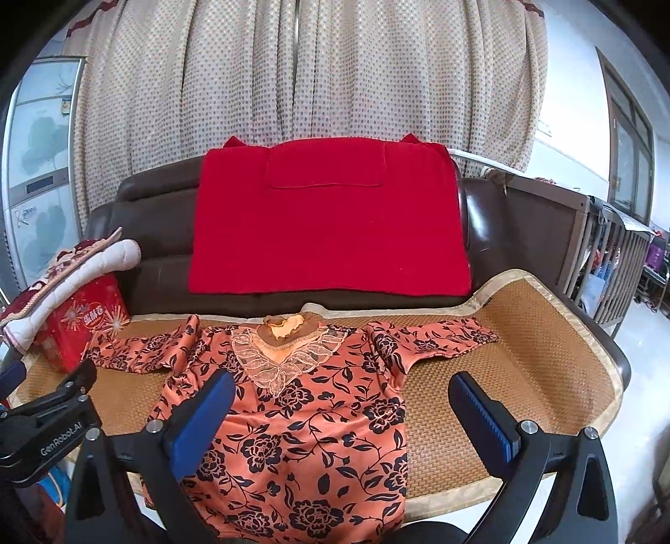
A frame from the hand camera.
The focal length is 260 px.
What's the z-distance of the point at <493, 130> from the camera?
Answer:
From the viewpoint of this photo, the point at <493, 130> is 1.002 m away.
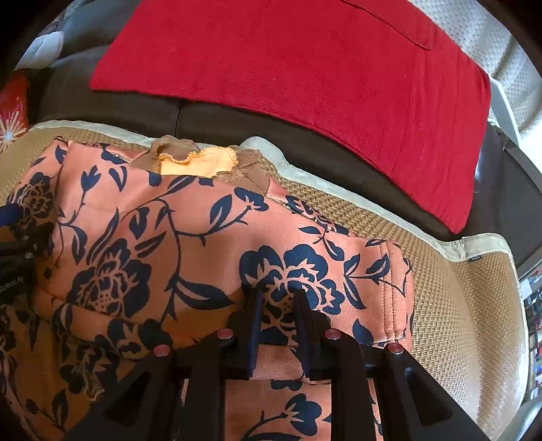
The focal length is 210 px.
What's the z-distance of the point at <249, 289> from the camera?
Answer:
From the viewpoint of this photo, the point at <249, 289> is 0.114 m away.
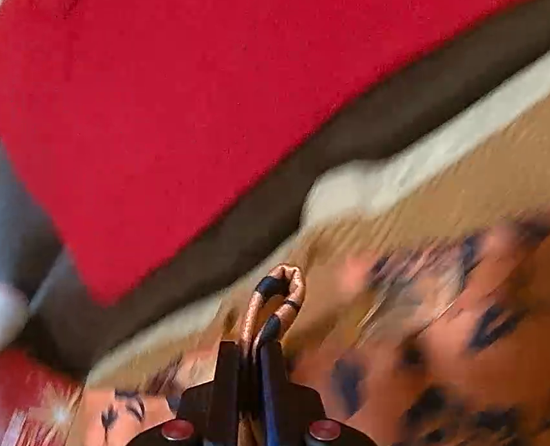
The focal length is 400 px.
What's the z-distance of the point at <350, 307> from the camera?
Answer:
From the viewpoint of this photo, the point at <350, 307> is 0.248 m away.
